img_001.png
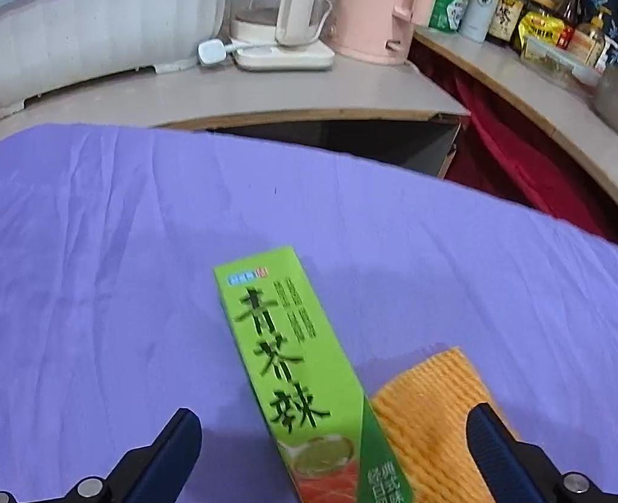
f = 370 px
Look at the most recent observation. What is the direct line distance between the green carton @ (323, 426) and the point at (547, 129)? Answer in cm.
About 46.9 cm.
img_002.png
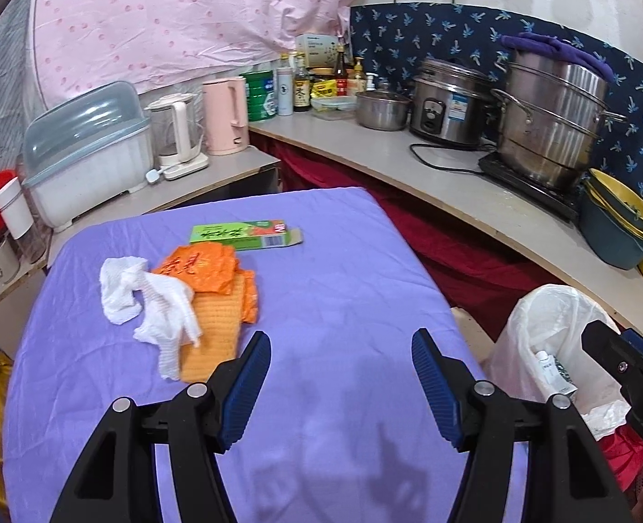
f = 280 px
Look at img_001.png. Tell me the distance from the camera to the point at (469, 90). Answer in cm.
53.2 cm or so.
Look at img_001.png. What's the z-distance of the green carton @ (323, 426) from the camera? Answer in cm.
The camera is 12.4 cm from the green carton @ (323, 426).
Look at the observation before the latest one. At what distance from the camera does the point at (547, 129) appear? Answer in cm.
39.6 cm, roughly.
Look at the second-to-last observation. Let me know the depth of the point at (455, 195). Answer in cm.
I'd estimate 27.2 cm.
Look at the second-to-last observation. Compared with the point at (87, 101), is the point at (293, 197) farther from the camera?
No
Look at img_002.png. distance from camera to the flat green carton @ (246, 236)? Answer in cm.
I'd estimate 39.9 cm.
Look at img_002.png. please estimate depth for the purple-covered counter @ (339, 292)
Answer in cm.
Estimated at 36.0 cm.
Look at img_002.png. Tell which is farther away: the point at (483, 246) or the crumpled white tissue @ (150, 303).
The point at (483, 246) is further.
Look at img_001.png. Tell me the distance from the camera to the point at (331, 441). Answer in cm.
Somewhere near 12.0 cm.
